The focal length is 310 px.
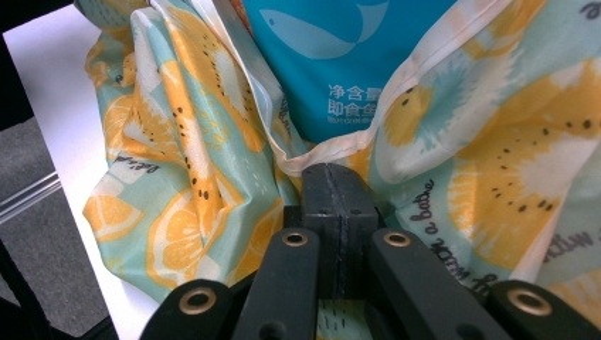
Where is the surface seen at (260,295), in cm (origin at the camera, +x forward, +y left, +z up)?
(5.4, 0.7, -2.2)

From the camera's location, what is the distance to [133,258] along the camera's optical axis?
9.8 centimetres

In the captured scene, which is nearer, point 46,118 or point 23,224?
point 46,118

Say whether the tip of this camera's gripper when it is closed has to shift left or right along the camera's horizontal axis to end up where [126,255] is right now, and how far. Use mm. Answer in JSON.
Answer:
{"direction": "left", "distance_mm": 64}

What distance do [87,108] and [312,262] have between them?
16.5 centimetres

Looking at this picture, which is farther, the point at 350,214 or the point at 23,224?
the point at 23,224

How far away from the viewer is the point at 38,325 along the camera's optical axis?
27.1 centimetres

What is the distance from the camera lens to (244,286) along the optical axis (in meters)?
0.066

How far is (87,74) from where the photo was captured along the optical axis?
18.4cm

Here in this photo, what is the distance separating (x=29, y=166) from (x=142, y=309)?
1.304 m

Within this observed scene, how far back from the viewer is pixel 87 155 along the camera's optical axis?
14.6 cm

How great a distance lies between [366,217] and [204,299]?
0.136ft

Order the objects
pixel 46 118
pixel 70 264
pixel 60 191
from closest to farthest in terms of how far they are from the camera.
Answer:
pixel 46 118
pixel 70 264
pixel 60 191

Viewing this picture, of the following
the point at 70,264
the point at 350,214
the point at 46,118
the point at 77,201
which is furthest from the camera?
the point at 70,264

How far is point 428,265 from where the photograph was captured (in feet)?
0.198

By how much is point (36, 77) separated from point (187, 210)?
0.164 meters

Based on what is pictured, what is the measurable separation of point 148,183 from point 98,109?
8.6 cm

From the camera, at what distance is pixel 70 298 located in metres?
0.795

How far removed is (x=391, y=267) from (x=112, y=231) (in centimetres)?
8.8

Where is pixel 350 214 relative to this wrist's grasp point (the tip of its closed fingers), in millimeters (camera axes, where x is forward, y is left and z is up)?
(-35, -4, -5)

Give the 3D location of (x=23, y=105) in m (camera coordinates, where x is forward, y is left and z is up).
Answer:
(1.010, 0.912, 0.213)

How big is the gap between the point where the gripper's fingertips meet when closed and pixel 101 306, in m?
0.907

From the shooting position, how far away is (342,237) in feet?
0.255

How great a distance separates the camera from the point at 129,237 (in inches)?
3.95

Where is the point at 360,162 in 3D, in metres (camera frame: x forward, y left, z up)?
(0.096, -0.019, 0.002)

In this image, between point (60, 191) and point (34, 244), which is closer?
point (34, 244)

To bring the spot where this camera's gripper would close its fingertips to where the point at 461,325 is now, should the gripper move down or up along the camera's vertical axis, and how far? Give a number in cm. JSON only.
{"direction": "down", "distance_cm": 1.7}
